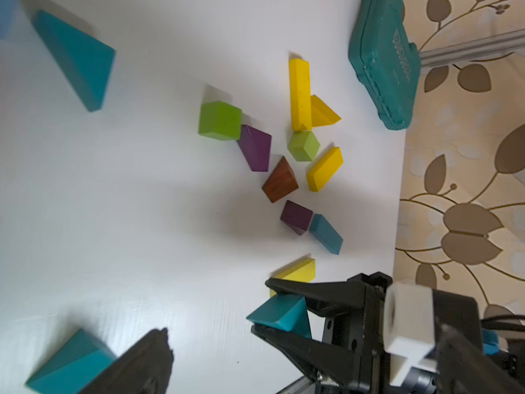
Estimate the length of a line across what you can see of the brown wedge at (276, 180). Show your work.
True size ≈ 4.4 cm
Edge pixels: (262, 189), (292, 171)
Size in pixels = sqrt((292 - 262)^2 + (189 - 171)^2) = 35 px
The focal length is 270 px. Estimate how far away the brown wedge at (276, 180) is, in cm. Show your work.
Distance from the camera = focal length * true size / size in pixels = 270 * 4.4 / 35 = 33.9 cm
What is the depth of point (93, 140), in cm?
20.8
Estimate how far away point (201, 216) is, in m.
0.28
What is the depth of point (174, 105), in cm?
25.5
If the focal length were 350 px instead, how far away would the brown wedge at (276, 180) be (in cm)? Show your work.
Distance from the camera = focal length * true size / size in pixels = 350 * 4.4 / 35 = 44.0 cm
